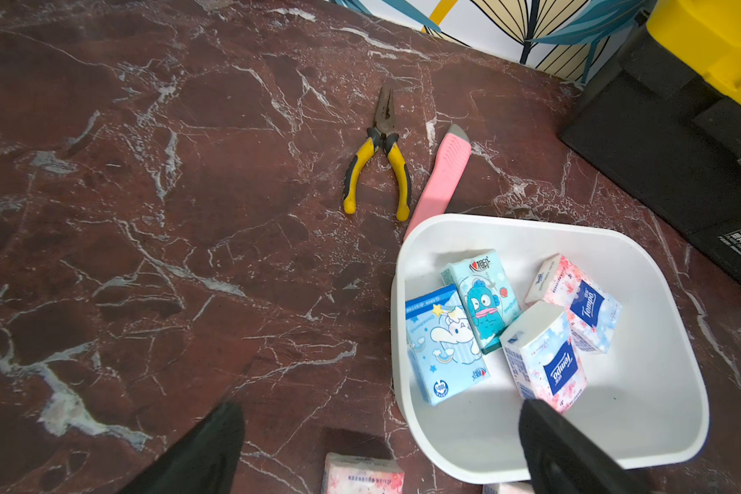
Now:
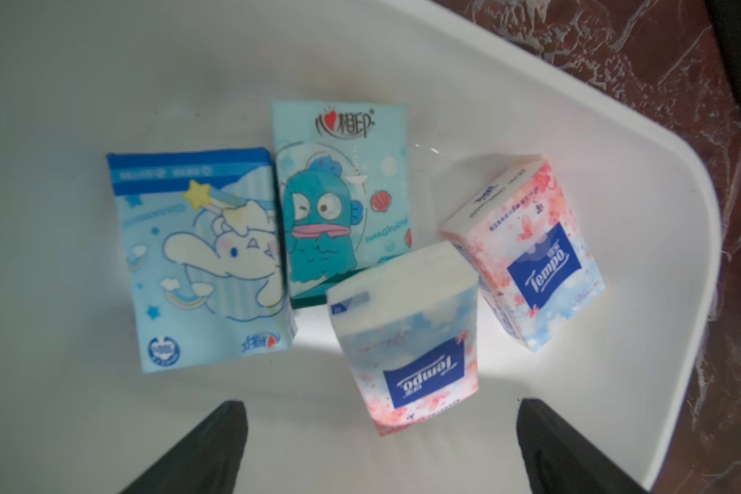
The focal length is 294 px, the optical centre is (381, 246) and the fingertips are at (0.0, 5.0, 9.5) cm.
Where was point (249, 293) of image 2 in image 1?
[467, 349]
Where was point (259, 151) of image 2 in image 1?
[452, 285]
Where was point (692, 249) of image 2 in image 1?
[649, 275]
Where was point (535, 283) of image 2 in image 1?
[587, 313]
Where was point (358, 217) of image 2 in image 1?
[498, 302]
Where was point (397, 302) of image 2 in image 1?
[538, 327]
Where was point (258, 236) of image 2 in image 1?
[463, 321]
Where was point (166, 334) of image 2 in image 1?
[440, 378]
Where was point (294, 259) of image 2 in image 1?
[479, 328]
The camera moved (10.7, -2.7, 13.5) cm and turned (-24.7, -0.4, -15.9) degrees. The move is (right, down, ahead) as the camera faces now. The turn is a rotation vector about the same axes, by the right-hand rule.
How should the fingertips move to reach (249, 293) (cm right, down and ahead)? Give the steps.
Same point in image 1: (467, 349)
Lens distortion: small
With the camera's turn undone = (467, 349) rotated by (24.7, 0.4, 15.9) degrees = (451, 238)
Parallax in x = 451 - 249 = 202 px
Pixels from centre = 451 - 381 = 70 px
Depth = (focal length * move right - pixels from centre * move ahead) / parallax = (294 * 10.7 - 70 * 13.5) / 202 = (3145.8 - 945) / 202 = 2200.8 / 202 = 10.9 cm
Right of the camera = (x - centre x) * depth / focal length = (249 - 381) * 10.9 / 294 = -4.9 cm
Down from the camera = (y - centre y) * depth / focal length = (293 - 246) * 10.9 / 294 = 1.7 cm
From the fingertips = (right, down, depth) - fingertips = (-4.9, 1.7, 10.9) - (0.0, 5.0, 9.5) = (-4.9, -3.3, 1.4) cm
Would the fingertips close on that exact spot? no
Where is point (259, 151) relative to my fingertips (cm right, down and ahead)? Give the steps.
Same point in image 1: (452, 285)
Lens distortion: small
With the camera's turn undone = (452, 285) rotated by (24.7, 0.4, 15.9) degrees = (460, 176)
Parallax in x = 460 - 259 = 201 px
Pixels from centre = 460 - 381 = 79 px
Depth = (focal length * move right - pixels from centre * move ahead) / parallax = (294 * 10.7 - 79 * 13.5) / 201 = (3145.8 - 1066.5) / 201 = 2079.3 / 201 = 10.3 cm
Right of the camera ≈ -4.3 cm
Down from the camera ≈ -3.1 cm
From the fingertips = (right, down, depth) - fingertips = (-4.3, -3.1, 10.3) - (0.0, 5.0, 9.5) = (-4.3, -8.1, 0.8) cm
Would the fingertips close on that exact spot? no
